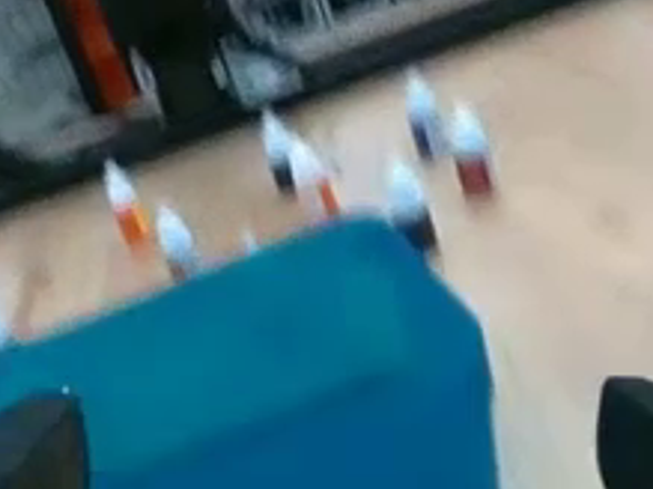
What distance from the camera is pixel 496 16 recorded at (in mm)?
733

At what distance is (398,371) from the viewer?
271 mm

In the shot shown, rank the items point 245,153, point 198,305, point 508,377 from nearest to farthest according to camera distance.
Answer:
point 198,305, point 508,377, point 245,153

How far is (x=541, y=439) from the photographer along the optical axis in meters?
0.336

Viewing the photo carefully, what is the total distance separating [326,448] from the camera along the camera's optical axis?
27.2cm

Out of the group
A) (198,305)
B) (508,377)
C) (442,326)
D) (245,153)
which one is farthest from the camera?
(245,153)

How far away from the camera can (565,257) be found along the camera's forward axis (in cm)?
43.7

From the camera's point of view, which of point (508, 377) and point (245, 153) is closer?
point (508, 377)

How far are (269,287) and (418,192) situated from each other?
0.182 meters

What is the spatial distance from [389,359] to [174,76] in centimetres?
48.3

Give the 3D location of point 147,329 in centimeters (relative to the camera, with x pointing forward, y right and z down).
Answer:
(32.8, -6.2, 2.9)

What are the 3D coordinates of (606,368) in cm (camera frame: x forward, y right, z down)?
(35.9, 10.2, 4.5)

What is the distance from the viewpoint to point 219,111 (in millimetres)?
724

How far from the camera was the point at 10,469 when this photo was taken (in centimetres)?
7.7

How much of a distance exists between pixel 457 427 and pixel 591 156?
0.900ft

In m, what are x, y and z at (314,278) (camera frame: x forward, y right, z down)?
(0.327, -0.005, 0.012)

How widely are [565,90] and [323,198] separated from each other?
0.168 meters

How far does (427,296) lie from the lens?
0.298 metres

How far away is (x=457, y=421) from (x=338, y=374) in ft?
0.123

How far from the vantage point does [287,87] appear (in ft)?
2.387

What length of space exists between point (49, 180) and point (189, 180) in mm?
130

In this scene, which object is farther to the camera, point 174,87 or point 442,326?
point 174,87
